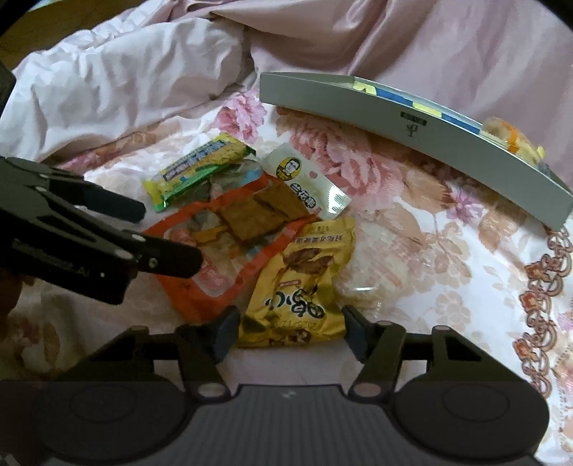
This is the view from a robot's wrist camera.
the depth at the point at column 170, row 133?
35.3 centimeters

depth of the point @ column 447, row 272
18.9 centimeters

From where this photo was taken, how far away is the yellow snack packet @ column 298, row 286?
14.1 centimeters

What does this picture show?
Black gripper fingers are close to a small pile of colourful packets on a flowered cloth, with a grey bin behind them.

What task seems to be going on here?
The gripper seems to be picking up packets, perhaps to put them in the bin.

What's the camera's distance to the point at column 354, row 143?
25.9 centimeters

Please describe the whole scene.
Several shiny packets in yellow, red and white-green lie in a loose pile on a pale cloth printed with flowers. Black gripper parts come in from the left and the bottom, around a yellow packet at the front of the pile. A grey bin with blue and yellow things in it sits at the upper right, and a crumpled pale cloth is in the background.

